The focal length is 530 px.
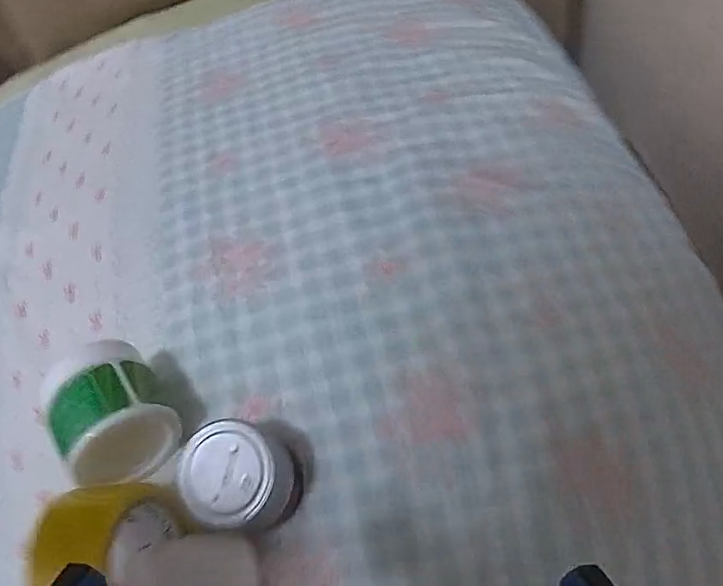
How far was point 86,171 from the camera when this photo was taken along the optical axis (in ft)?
1.364

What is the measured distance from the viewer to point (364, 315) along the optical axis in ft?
0.974

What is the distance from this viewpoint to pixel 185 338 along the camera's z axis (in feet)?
1.014

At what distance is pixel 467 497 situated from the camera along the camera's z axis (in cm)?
23.5

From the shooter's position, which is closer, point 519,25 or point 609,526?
point 609,526

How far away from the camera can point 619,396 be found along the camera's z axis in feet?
0.828

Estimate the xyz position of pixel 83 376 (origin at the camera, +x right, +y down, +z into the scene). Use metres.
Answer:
(-0.141, 0.037, 0.240)

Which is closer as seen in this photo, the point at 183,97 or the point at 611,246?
the point at 611,246

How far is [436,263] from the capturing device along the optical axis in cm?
30.9

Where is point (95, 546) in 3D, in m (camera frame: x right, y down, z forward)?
(-0.102, 0.092, 0.164)

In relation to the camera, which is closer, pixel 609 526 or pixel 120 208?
pixel 609 526

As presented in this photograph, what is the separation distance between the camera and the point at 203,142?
1.321 feet

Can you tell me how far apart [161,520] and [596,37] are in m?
0.695

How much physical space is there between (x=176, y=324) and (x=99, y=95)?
1.059ft

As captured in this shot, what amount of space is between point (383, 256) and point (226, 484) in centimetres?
16.2

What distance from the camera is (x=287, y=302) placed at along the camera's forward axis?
12.20 inches

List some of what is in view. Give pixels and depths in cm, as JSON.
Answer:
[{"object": "white cylinder", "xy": [200, 582], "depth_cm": 20.2}, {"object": "yellow tape roll", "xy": [71, 547], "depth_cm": 16.5}, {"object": "can", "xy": [235, 474], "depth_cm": 22.4}]

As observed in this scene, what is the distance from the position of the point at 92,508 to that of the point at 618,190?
365 mm
